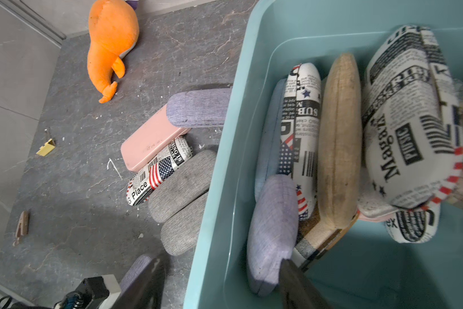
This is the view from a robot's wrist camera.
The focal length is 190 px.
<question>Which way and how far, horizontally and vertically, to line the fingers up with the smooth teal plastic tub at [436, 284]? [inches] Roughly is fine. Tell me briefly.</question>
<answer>Slide 8 in to the right and 4 in down.</answer>
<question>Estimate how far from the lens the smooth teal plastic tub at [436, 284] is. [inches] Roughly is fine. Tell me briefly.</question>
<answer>7 in from the camera.</answer>
